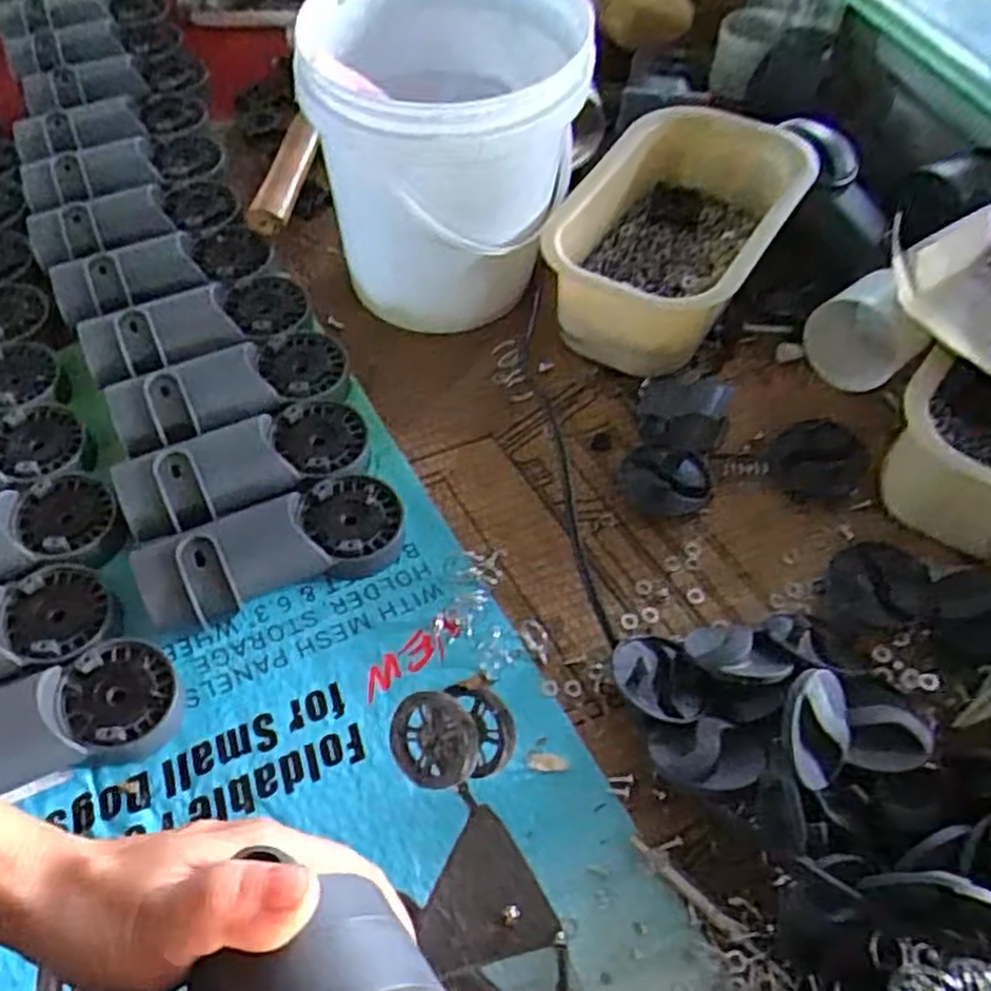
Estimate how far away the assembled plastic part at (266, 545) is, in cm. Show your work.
Opposite edges: (137, 594), (403, 508)
Actual size ≈ 16.9 cm
Size in the image = √((403 − 137)² + (594 − 508)²) = 280 px
Focal length ≈ 810 px
Distance from the camera = focal length × actual size ÷ size in the image = 810 × 16.9 ÷ 280 = 48.9 cm
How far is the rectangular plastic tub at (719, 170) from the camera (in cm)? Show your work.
Opposite edges: (742, 115), (575, 353)
Actual size ≈ 20.7 cm
Size in the image = √((742 − 575)² + (353 − 115)²) = 291 px
Distance from the camera = focal length × actual size ÷ size in the image = 810 × 20.7 ÷ 291 = 57.6 cm
